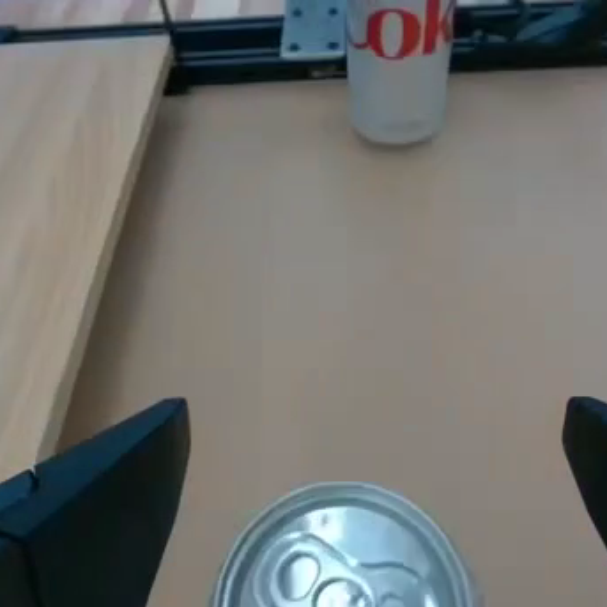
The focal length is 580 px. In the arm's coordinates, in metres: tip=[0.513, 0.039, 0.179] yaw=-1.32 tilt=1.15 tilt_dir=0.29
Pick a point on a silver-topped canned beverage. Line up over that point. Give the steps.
Silver-topped canned beverage: pixel (345, 576)
Where the gripper would land: (380, 527)
Error right in the picture ≈ -0.008 m
Error up in the picture ≈ -0.011 m
Picture right, in the arm's axes = (cos(yaw), sin(yaw)) = (cos(-1.32), sin(-1.32)) = (0.248, -0.969)
Picture up, in the arm's axes = (-sin(yaw), cos(yaw)) = (0.969, 0.248)
Move = error right · picture right + error up · picture up = -0.008 · (0.248, -0.969) + (-0.011) · (0.969, 0.248) = (-0.013, 0.005) m
Goal = tip + move = (0.513, 0.039) + (-0.013, 0.005) = (0.500, 0.044) m
Length of the move = √((-0.013)² + 0.005²) = 0.014 m
Lined up to begin with (within 0.02 m)? 0.014 < 0.02, so yes
